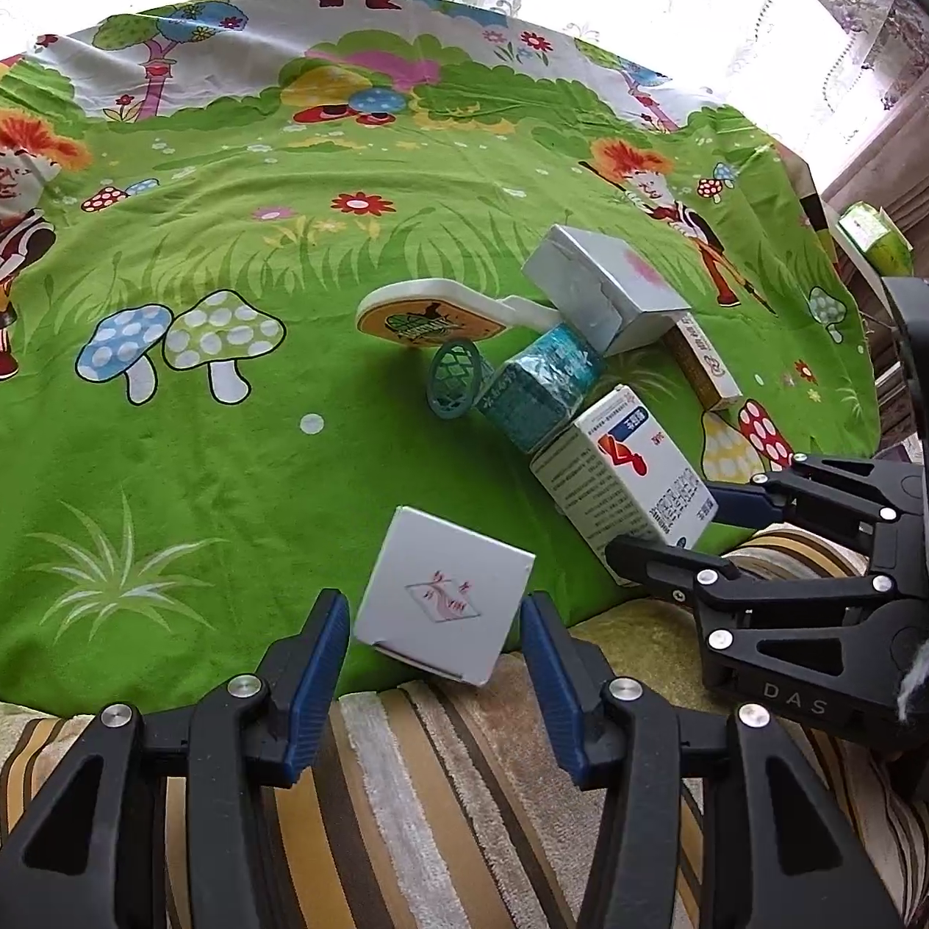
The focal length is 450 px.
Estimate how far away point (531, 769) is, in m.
0.094
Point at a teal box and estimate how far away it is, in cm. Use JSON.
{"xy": [542, 384], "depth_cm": 15.6}
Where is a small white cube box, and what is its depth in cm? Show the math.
Pixel: (447, 599)
Endpoints: (373, 571), (510, 624)
Apparent size = sqrt((510 - 373)^2 + (624 - 571)^2) = 147 px
True size ≈ 3.7 cm
Depth = focal length * true size / apparent size = 450 * 3.7 / 147 = 11.3 cm
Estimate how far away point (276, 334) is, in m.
0.196
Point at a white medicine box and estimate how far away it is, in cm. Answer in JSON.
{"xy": [624, 480], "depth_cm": 15.4}
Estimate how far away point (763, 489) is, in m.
0.149
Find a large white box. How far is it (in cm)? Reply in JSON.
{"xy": [608, 287], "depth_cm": 18.7}
